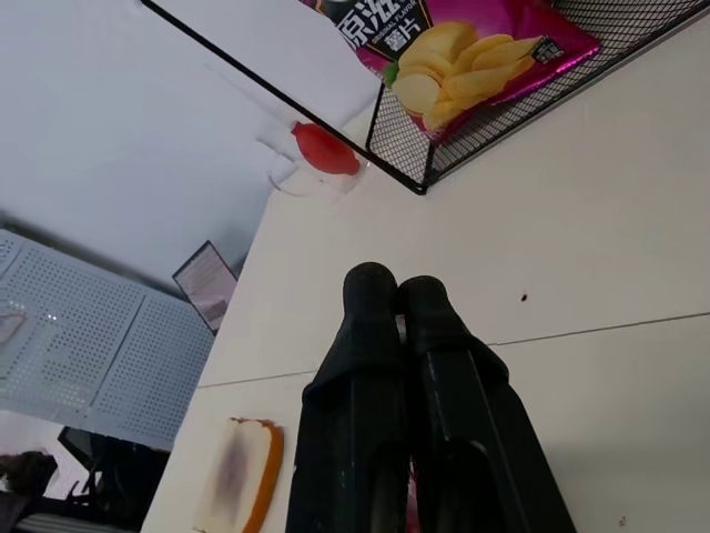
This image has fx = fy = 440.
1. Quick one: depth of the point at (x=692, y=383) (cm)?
16.0 cm
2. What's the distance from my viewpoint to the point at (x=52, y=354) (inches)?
54.1 in
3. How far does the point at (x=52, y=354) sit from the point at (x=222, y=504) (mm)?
1274 mm
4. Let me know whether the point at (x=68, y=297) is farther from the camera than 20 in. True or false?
true
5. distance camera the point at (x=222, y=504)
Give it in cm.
41.0 cm
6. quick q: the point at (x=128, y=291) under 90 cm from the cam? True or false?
false
